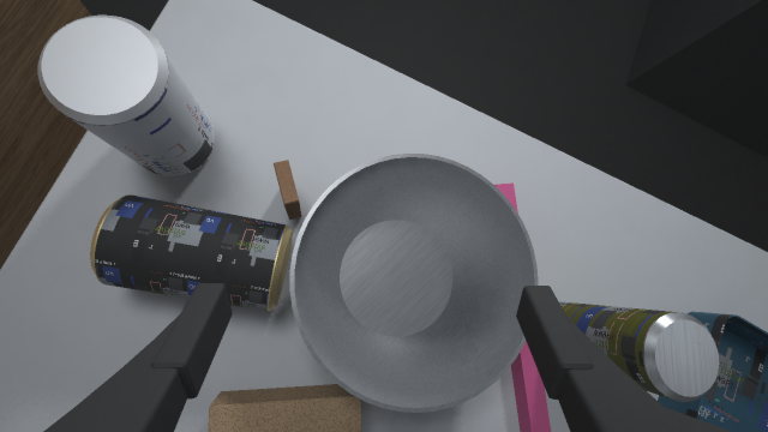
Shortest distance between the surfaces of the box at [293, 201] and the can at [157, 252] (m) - 0.008 m
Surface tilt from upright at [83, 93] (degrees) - 90°
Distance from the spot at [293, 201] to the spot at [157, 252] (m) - 0.094 m
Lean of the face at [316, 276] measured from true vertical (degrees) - 31°
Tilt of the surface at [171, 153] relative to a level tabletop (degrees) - 90°
